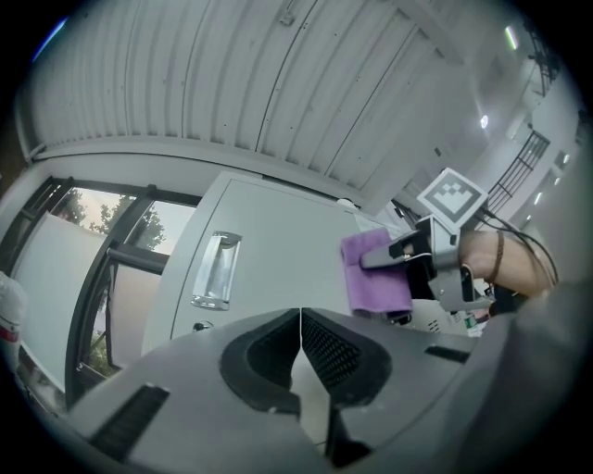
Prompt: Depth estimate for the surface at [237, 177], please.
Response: 0.285 m

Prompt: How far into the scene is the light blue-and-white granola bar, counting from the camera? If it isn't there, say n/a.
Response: n/a

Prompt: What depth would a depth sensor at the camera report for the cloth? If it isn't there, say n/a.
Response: 0.195 m

